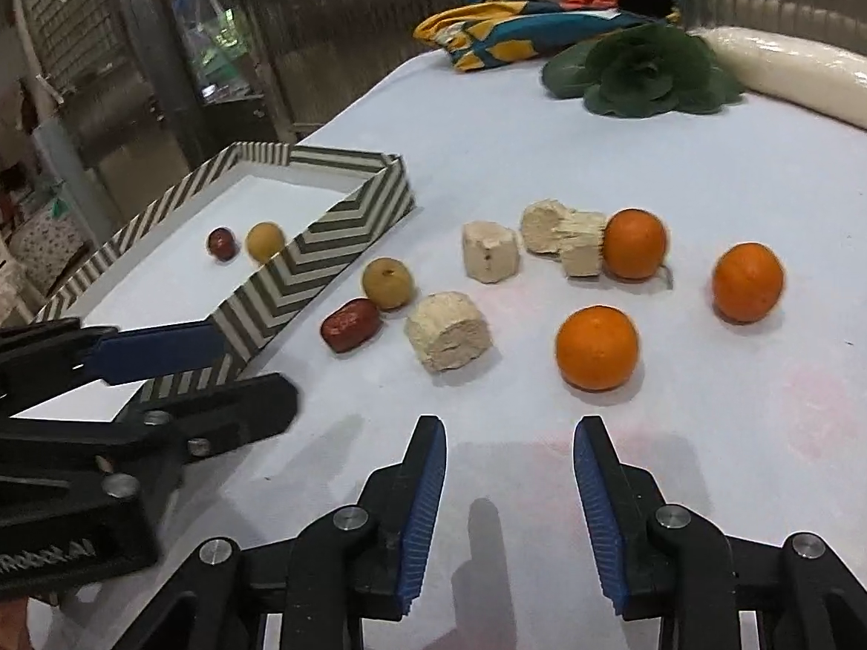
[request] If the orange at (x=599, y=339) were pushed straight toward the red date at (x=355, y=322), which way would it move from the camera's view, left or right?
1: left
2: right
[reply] 1
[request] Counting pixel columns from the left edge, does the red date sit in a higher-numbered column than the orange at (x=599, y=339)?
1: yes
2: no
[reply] 2
